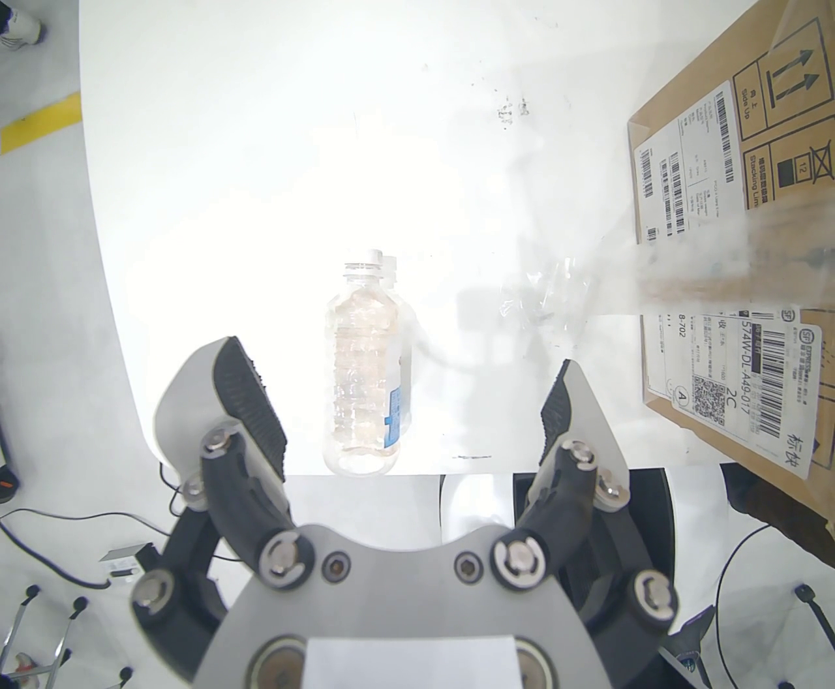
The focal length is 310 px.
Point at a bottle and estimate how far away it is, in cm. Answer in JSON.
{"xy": [361, 321], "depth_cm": 23.8}
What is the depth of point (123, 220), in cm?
29.7
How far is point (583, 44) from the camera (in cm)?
22.7
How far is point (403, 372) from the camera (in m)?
0.292
